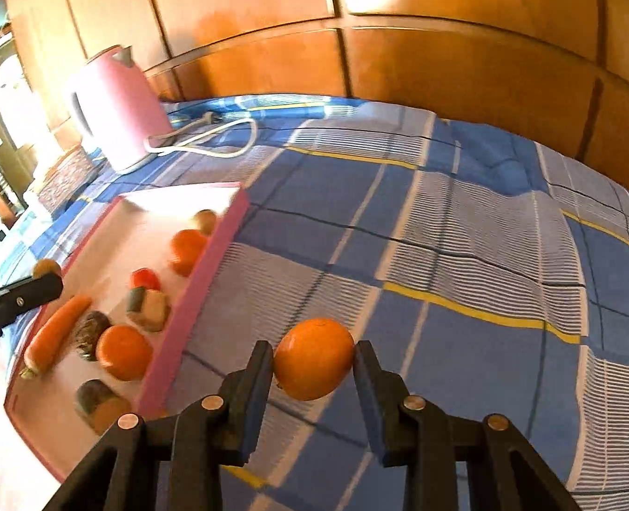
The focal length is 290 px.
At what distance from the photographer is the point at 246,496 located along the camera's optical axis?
0.11 metres

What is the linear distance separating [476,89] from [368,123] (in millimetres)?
173

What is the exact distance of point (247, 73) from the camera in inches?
17.16

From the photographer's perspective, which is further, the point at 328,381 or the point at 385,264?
the point at 385,264

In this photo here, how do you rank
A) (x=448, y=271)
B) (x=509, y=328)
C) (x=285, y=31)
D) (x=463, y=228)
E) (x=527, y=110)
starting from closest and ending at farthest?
(x=509, y=328)
(x=448, y=271)
(x=463, y=228)
(x=527, y=110)
(x=285, y=31)

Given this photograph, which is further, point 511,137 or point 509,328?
point 511,137

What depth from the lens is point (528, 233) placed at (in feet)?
0.68

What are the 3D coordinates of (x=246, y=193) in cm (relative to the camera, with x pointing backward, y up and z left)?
(-27.1, 6.1, 6.7)

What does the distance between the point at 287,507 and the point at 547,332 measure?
0.649 feet

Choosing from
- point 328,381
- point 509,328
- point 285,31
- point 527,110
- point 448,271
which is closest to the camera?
point 328,381

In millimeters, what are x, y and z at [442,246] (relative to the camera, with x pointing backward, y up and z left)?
(-219, 8, -105)

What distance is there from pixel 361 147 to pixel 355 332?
23.3 cm

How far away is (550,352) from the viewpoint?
13.5 centimetres

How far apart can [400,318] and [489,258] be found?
93 millimetres

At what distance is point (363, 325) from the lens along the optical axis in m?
0.18

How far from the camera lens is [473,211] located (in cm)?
23.5

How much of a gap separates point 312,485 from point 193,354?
117 mm

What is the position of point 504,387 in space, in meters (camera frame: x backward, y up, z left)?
(-0.134, -0.079, -0.117)

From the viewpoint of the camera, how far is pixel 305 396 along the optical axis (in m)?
0.12

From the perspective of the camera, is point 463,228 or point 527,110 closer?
point 463,228

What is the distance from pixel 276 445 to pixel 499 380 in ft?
0.46

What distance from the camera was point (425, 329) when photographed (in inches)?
6.83

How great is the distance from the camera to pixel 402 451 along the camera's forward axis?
2.37 inches
